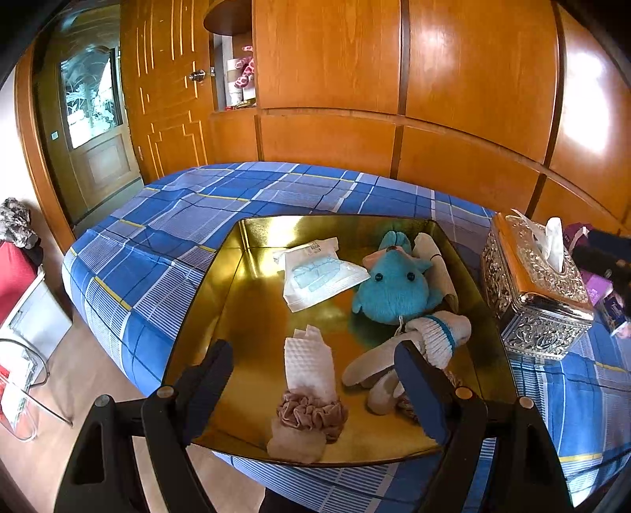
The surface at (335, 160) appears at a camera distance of 57.7 cm.
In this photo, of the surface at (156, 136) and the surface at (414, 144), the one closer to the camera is the surface at (414, 144).
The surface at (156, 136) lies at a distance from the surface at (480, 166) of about 173.3 cm.
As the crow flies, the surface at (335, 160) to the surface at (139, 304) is 54.6 cm.
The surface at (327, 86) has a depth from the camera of 44.6 cm.
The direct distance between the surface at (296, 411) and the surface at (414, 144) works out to 56.5 cm.
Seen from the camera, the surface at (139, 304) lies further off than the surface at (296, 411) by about 12.3 cm.
